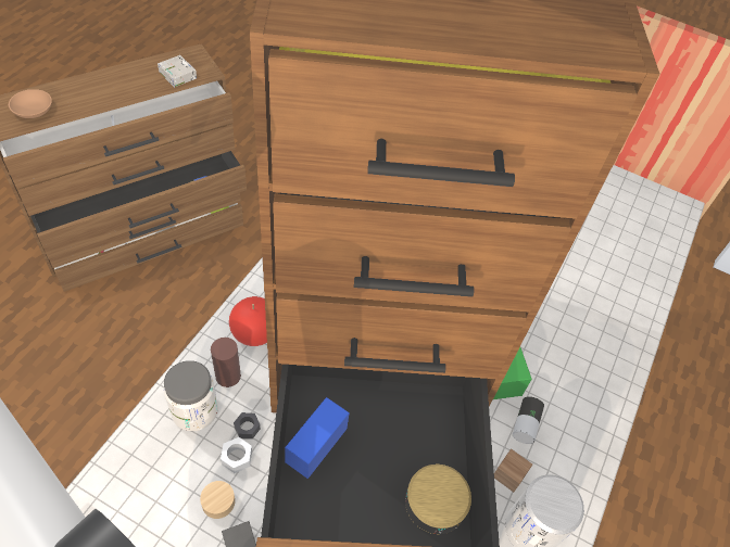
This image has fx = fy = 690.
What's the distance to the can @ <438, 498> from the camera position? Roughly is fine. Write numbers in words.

Thirty-six inches

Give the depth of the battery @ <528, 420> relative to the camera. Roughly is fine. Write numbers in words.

Thirty-nine inches

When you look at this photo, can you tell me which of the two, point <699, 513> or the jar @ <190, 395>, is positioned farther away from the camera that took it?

Point <699, 513>

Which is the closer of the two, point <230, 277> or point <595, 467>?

Point <595, 467>

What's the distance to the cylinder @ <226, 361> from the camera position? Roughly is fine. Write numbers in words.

Thirty-eight inches

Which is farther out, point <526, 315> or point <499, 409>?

Point <499, 409>

